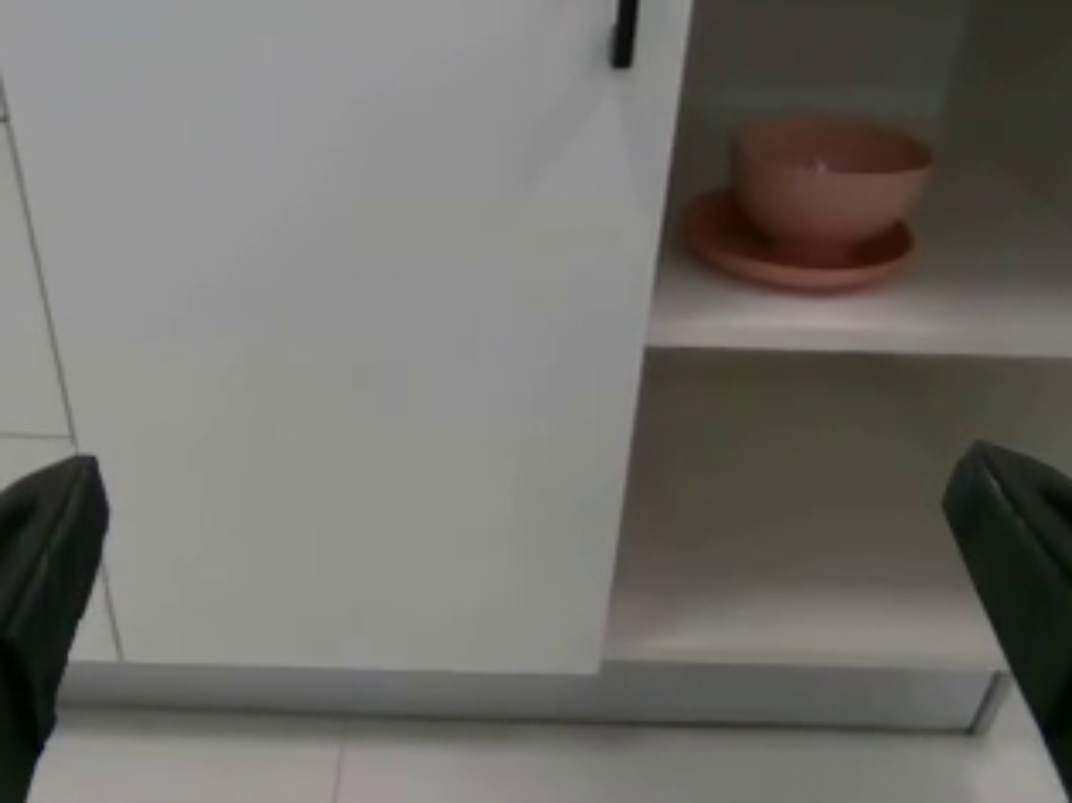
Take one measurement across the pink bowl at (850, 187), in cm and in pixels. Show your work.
Actual span ≈ 13.2 cm
Opposite edges: (733, 187), (923, 187)
Span in pixels = 923 - 733 = 190 px
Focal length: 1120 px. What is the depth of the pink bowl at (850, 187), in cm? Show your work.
Distance from the camera = focal length · actual span / span in pixels = 1120 · 13.2 / 190 = 77.8 cm
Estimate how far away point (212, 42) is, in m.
0.63
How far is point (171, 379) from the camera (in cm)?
75.4
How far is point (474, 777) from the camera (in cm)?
95.9
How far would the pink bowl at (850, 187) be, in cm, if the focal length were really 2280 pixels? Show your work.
Distance from the camera = focal length · actual span / span in pixels = 2280 · 13.2 / 190 = 158.4 cm
